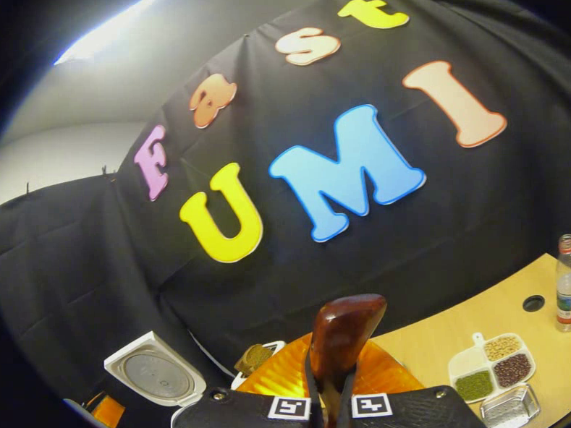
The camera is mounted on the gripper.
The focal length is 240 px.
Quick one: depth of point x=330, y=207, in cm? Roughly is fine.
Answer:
Around 61 centimeters
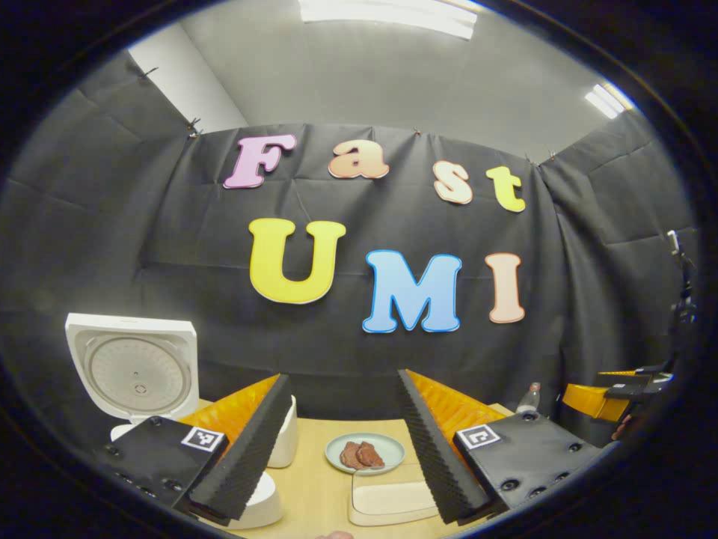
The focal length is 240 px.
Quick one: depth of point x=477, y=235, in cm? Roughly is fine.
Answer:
Around 84 centimeters
